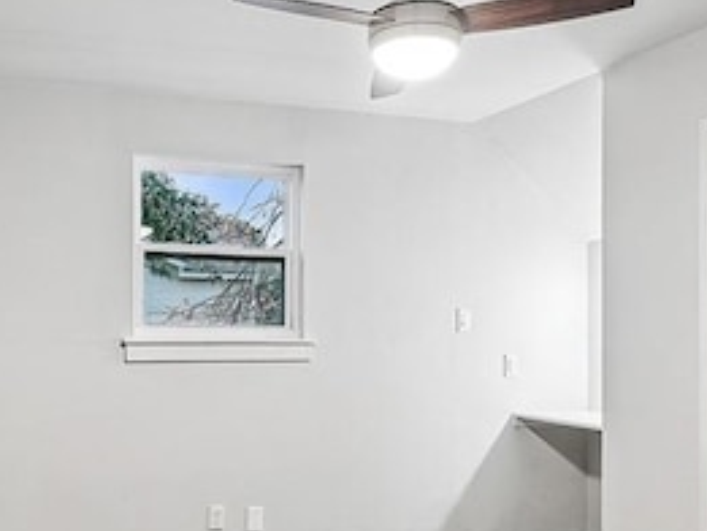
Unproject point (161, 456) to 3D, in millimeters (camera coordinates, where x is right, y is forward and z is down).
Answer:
(-941, 3911, 931)

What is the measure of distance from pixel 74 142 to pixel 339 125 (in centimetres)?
139

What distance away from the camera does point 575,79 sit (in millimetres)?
4138

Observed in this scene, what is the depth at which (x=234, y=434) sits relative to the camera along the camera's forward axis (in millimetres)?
4091

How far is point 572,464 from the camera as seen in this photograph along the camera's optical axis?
5009mm

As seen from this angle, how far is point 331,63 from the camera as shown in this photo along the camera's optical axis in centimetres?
375

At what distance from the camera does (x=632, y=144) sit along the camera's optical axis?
381cm

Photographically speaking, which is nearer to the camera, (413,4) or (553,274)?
(413,4)

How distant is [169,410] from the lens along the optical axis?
395 centimetres

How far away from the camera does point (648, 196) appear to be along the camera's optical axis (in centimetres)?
373

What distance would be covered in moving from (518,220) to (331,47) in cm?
188

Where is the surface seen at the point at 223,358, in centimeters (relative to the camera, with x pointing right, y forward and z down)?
(-66, 409, 47)

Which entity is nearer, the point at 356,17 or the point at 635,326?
the point at 356,17

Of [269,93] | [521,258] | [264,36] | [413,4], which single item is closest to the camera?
[413,4]

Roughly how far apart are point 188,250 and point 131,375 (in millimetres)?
690

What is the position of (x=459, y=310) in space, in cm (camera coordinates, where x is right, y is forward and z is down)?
(56, 477, 26)

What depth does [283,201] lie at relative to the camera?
442 cm

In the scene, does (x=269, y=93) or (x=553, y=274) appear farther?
(x=553, y=274)

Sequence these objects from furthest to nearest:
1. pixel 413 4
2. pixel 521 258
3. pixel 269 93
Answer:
1. pixel 521 258
2. pixel 269 93
3. pixel 413 4

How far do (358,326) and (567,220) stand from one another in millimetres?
1490

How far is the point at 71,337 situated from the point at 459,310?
214 centimetres

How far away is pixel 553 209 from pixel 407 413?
4.93 feet

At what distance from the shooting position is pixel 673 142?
3.62 meters
